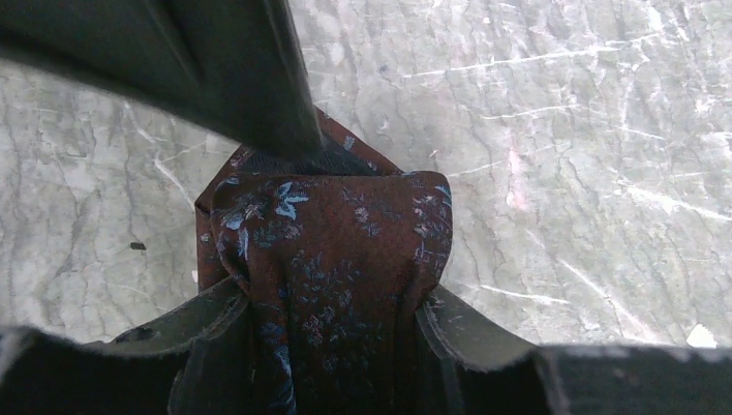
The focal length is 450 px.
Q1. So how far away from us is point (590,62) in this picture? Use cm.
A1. The camera is 18.2 cm from point (590,62).

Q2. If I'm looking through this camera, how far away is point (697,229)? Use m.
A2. It's about 0.169 m away.

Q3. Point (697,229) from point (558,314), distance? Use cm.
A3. Estimated: 6.4 cm.

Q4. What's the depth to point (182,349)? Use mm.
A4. Close to 63 mm.

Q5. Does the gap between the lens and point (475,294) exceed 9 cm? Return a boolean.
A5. true

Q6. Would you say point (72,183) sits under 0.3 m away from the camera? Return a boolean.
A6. true

